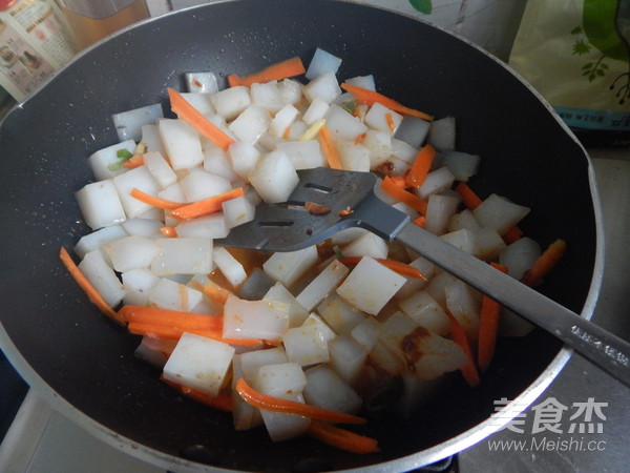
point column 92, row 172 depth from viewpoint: 33.1 cm
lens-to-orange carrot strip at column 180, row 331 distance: 29.1 cm
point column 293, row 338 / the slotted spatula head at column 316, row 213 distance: 5.3 cm
